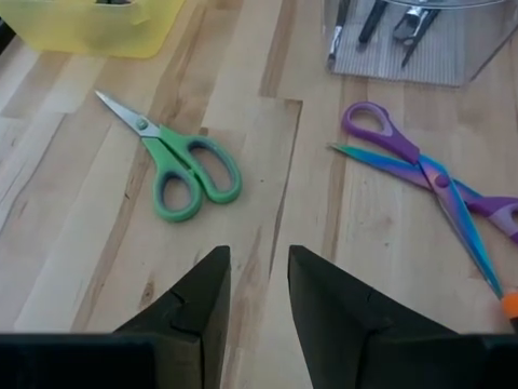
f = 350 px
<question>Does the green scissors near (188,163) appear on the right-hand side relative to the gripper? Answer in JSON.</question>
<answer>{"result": false}</answer>
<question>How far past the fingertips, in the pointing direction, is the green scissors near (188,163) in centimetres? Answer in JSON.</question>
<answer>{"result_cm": 18.8}</answer>
